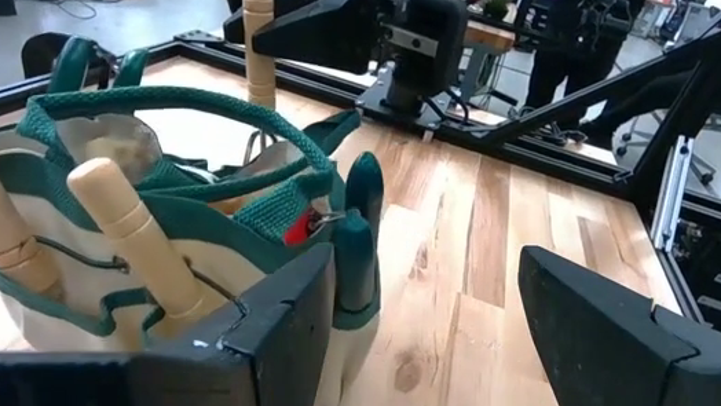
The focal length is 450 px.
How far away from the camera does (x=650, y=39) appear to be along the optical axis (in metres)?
3.560

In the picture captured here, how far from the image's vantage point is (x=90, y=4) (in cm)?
359.3

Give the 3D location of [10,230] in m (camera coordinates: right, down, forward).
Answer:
(-0.124, 0.010, 0.164)

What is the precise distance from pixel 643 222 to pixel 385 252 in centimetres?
39.6

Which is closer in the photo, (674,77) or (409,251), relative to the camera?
(409,251)

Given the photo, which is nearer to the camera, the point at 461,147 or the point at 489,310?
the point at 489,310

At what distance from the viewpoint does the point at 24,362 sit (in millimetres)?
36

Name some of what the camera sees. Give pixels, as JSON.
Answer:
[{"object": "dark green pruner grip", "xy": [361, 212]}]

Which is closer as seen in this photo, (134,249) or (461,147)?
(134,249)

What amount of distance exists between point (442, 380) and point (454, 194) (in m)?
0.268

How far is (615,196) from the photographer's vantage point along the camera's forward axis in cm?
62.8

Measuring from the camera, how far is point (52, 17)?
10.507 feet

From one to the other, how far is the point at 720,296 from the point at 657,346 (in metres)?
0.779

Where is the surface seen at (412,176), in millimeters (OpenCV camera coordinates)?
(65, -33, 554)

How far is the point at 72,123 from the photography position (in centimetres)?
15.5

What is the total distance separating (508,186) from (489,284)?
0.214m

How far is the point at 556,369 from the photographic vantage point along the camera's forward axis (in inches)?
3.36

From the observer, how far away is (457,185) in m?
0.561
